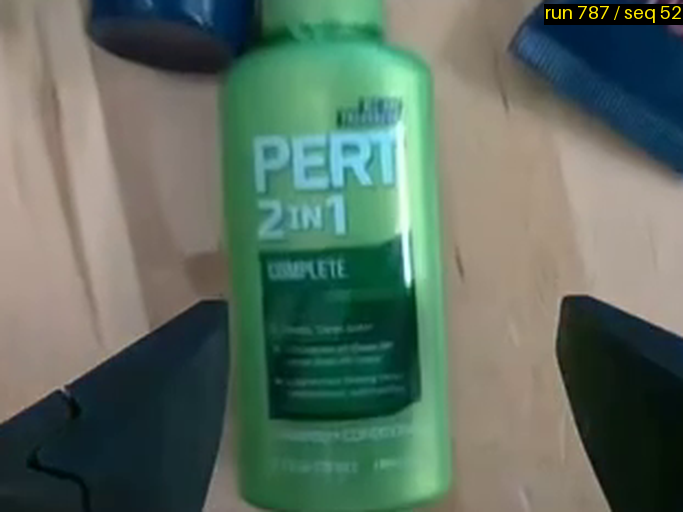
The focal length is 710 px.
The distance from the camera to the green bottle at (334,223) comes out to 11.4 centimeters.
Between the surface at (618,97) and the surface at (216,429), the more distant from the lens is the surface at (618,97).
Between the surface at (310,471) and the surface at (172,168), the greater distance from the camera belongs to the surface at (172,168).
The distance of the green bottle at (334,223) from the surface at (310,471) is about 4.0 centimeters.
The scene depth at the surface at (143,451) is 7.1 centimeters.
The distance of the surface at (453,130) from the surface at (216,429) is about 7.3 centimeters.
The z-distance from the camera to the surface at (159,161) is 14.2 centimeters.
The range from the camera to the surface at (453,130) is 13.8 centimeters.
